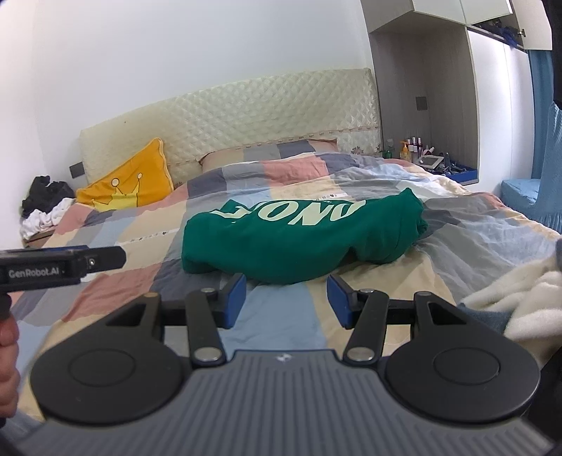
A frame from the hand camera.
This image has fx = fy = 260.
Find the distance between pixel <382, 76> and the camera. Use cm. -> 130.2
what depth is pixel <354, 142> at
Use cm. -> 138.2
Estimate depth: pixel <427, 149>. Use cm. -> 142.7
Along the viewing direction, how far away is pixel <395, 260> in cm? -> 46.4
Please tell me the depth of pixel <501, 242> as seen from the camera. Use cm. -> 40.6
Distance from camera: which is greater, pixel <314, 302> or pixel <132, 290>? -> pixel <132, 290>
